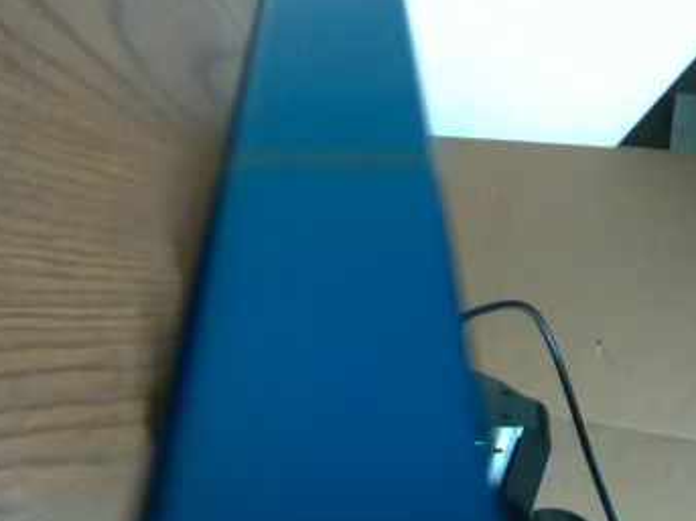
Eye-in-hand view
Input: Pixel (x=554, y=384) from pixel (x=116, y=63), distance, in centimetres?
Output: ~82.5 centimetres
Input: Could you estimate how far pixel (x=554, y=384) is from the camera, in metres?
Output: ~0.981 metres
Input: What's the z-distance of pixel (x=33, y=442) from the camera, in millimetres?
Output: ~304 millimetres
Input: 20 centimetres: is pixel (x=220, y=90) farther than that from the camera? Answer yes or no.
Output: Yes
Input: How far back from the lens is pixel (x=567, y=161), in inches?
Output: ~39.1 inches
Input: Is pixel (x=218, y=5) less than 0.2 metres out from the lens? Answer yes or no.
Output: No
